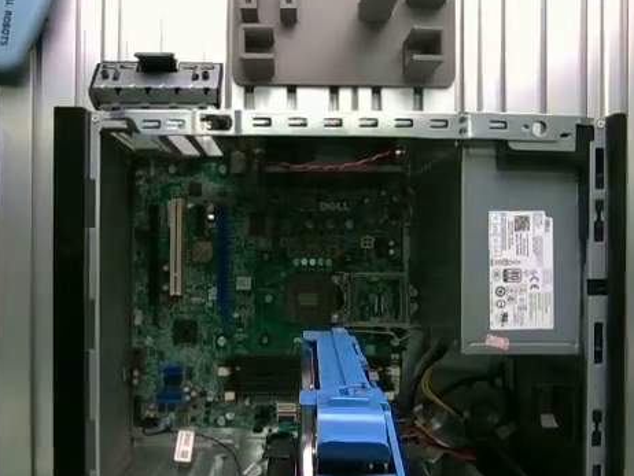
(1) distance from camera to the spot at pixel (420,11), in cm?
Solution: 51.6 centimetres
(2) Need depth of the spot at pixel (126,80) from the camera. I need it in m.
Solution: 0.373 metres
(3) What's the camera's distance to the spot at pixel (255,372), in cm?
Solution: 47.9 centimetres
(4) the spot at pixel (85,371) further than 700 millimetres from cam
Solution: no
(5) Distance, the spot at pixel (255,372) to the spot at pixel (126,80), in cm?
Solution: 26.3 centimetres
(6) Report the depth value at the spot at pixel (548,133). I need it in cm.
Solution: 34.6 centimetres
